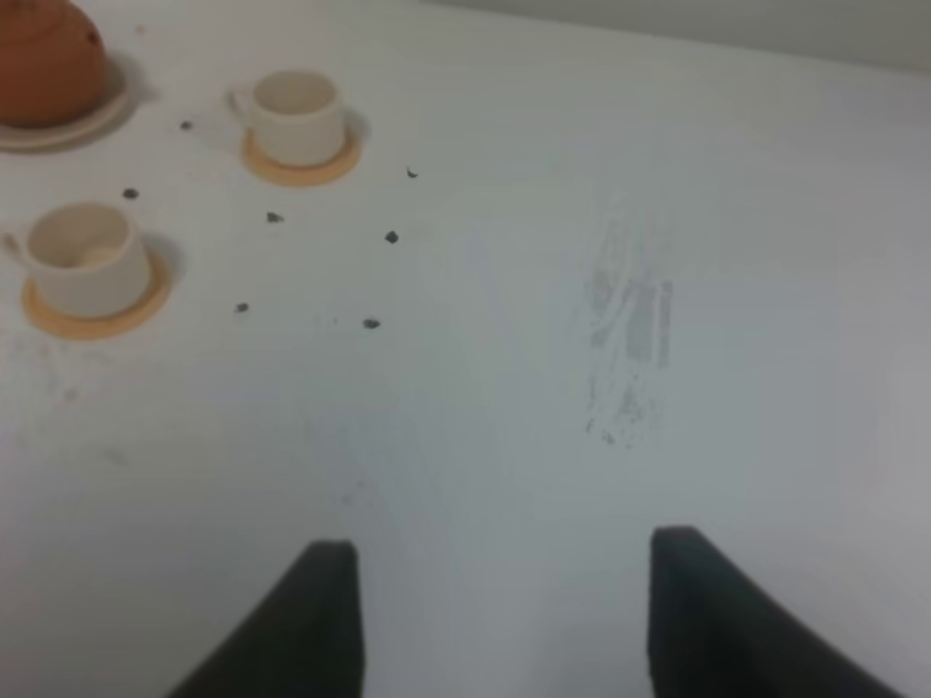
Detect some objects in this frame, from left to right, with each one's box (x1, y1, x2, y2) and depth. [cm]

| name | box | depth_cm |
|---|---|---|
| brown clay teapot | [0, 0, 106, 128] | 51.7 |
| beige saucer | [0, 60, 131, 151] | 55.8 |
| white cup | [3, 202, 151, 318] | 46.2 |
| round cork coaster | [22, 249, 172, 340] | 44.6 |
| white cup | [230, 70, 346, 167] | 50.2 |
| round cork coaster | [241, 131, 361, 188] | 53.8 |

